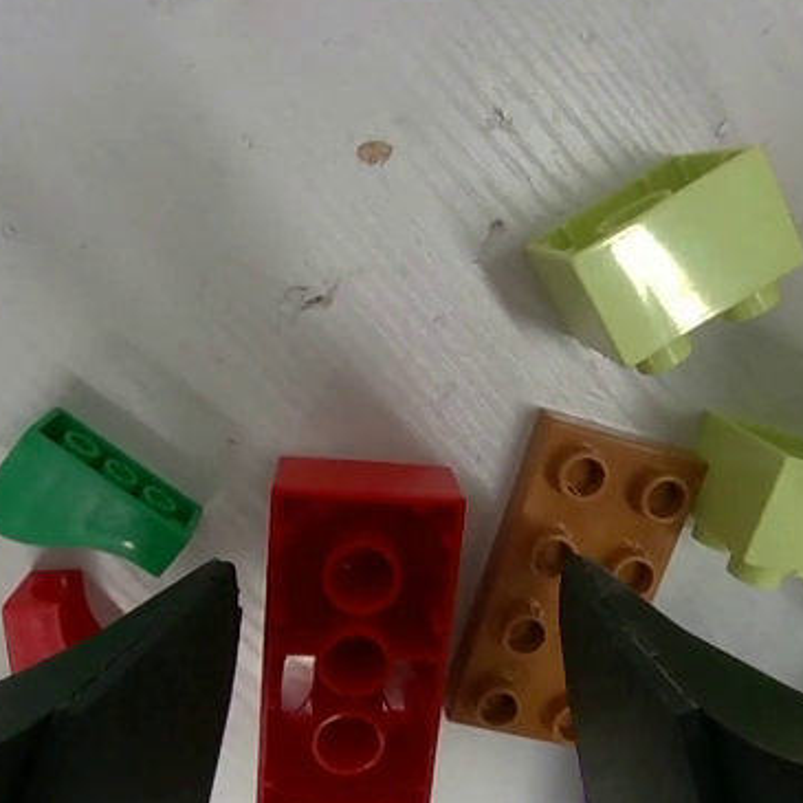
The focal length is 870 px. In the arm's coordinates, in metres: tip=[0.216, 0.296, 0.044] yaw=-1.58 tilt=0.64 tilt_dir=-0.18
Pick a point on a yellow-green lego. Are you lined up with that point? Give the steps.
Yellow-green lego: at (696, 245)
Going straight down, the gripper lands at: (398, 578)
Offset right in the image ≈ 0.042 m
Offset up in the image ≈ 0.055 m
Image right, in the arm's axes = (cos(yaw), sin(yaw)) = (cos(-1.58), sin(-1.58)) = (-0.009, -1.000)
Image up, in the arm's axes = (-sin(yaw), cos(yaw)) = (1.000, -0.009)
Move = offset right · image right + offset up · image up = 0.042 · (-0.009, -1.000) + 0.055 · (1.000, -0.009) = (0.055, -0.042) m
Goal = tip + move = (0.216, 0.296) + (0.055, -0.042) = (0.271, 0.254) m
Length of the move = √(0.055² + (-0.042)²) = 0.069 m
Lined up (within 0.02 m)? 0.069 ≥ 0.02, so no
